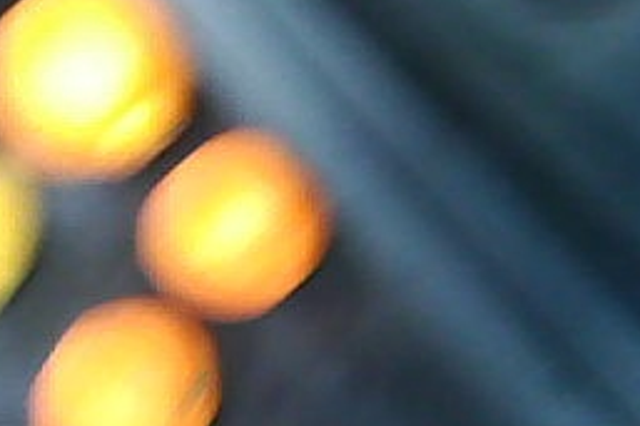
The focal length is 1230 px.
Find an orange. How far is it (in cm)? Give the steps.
Pixel: (235, 225)
Edges: (176, 166), (290, 291)
Span in pixels = sqrt((290 - 176)**2 + (291 - 166)**2) = 169 px
Real span ~ 7.5 cm
Depth = focal length * real span / span in pixels = 1230 * 7.5 / 169 = 54.6 cm
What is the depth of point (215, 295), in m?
0.55
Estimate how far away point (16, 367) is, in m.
0.63
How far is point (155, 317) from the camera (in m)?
0.54
